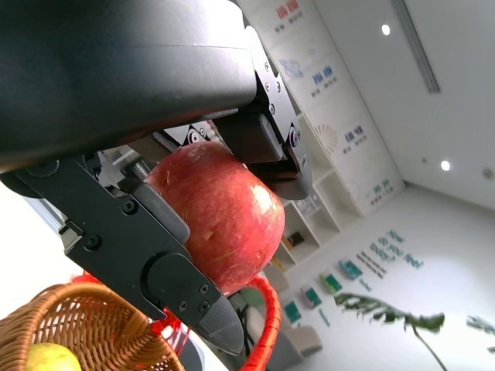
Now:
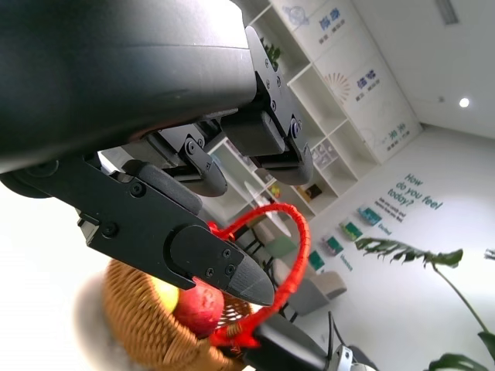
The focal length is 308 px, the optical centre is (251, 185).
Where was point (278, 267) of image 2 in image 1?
[252, 316]
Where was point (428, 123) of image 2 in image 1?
[412, 182]
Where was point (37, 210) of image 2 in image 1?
out of view
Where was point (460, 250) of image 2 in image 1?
[442, 315]
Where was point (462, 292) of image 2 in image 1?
[444, 361]
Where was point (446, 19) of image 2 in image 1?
[429, 88]
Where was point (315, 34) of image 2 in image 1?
[308, 87]
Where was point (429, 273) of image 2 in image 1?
[410, 338]
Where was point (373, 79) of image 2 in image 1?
[360, 134]
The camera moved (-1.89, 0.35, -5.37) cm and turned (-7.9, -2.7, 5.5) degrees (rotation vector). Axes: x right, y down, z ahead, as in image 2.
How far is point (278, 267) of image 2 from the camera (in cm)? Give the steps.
In image 1: (252, 316)
Lens distortion: small
Without the rotation = (252, 316) rotated by (7.9, 2.7, -5.5) degrees = (276, 267)
Shift in x = 276 - 278 = -2 px, too small to triangulate
Depth by eye: about 302.3 cm
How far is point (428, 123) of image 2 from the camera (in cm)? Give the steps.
In image 1: (412, 182)
Lens distortion: small
Without the rotation = (412, 182) rotated by (7.9, 2.7, -5.5) degrees = (430, 122)
Shift in x = 430 - 428 = 2 px, too small to triangulate
Depth by eye: about 375.5 cm
